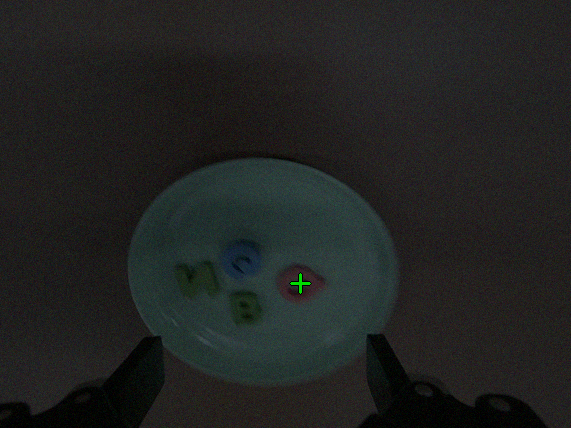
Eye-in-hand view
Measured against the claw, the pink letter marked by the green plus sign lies right.
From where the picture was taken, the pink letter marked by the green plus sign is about 28.1 cm away.
